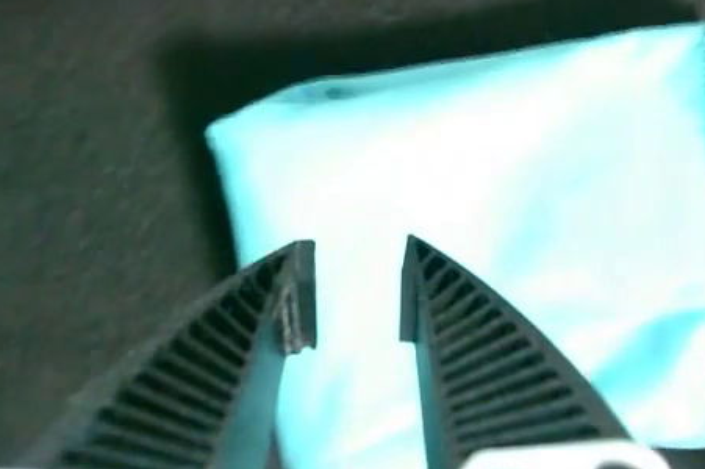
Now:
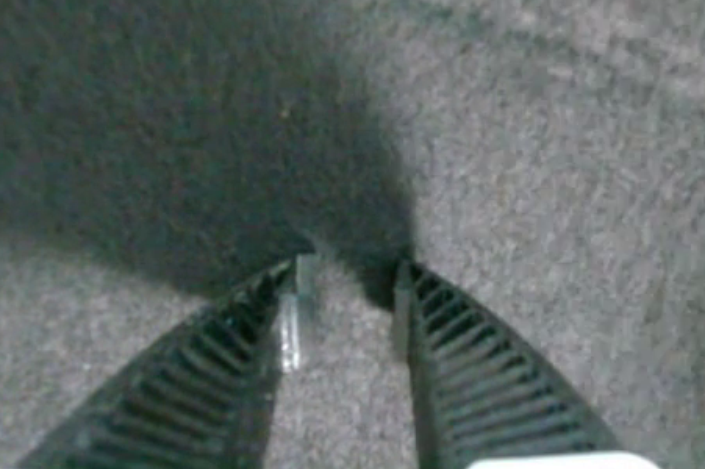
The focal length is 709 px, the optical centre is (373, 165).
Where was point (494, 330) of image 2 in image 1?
on the gripper
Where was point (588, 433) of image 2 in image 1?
on the gripper
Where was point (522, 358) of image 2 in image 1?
on the gripper
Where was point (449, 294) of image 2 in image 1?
on the gripper
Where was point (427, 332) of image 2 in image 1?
on the gripper
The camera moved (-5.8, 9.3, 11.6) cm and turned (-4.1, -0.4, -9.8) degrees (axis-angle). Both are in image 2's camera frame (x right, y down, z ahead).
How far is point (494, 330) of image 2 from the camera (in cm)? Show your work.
Match in image 1: it moves with the camera, so can't triangulate
Depth by eye: about 10.7 cm
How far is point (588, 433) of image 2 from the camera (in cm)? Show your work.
Match in image 1: it moves with the camera, so can't triangulate
Depth by eye: about 8.7 cm
